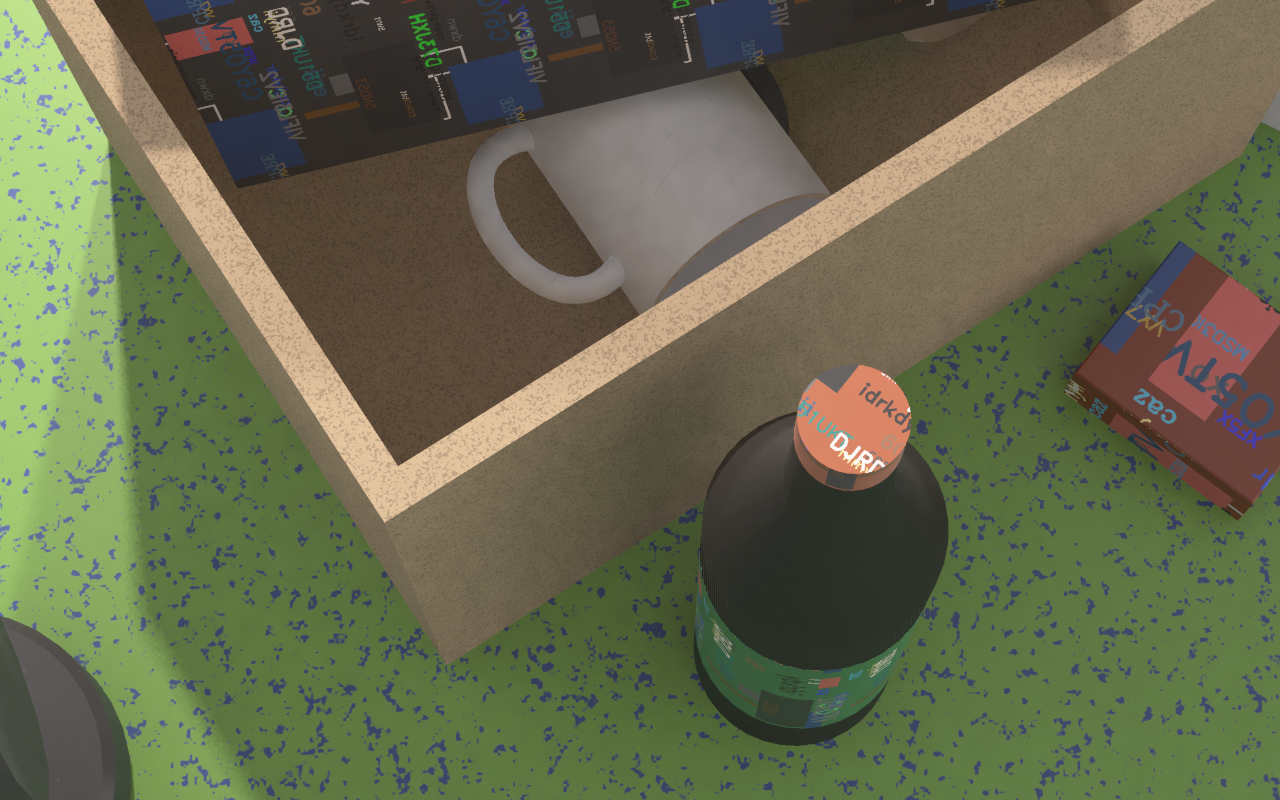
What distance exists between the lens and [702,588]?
79.0cm

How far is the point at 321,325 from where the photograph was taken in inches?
37.85

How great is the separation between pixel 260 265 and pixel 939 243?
0.23 meters

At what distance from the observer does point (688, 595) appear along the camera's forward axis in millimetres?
931

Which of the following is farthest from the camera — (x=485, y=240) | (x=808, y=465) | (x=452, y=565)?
(x=485, y=240)

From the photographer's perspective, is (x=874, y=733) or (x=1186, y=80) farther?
(x=874, y=733)

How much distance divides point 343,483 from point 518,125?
0.544 feet

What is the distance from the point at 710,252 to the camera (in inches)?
36.73

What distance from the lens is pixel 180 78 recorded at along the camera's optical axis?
95.4 centimetres

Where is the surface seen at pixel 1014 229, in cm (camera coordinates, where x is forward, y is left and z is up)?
(86.4, -13.3, 6.1)

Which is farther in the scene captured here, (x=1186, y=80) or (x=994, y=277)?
(x=994, y=277)

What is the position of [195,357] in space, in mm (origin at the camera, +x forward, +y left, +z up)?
(961, 176, 17)

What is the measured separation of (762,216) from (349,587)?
0.21 meters

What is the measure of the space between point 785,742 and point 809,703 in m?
0.09

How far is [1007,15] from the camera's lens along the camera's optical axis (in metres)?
1.00

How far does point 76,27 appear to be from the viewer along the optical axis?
0.76m

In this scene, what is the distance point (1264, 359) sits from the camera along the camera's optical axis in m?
0.93
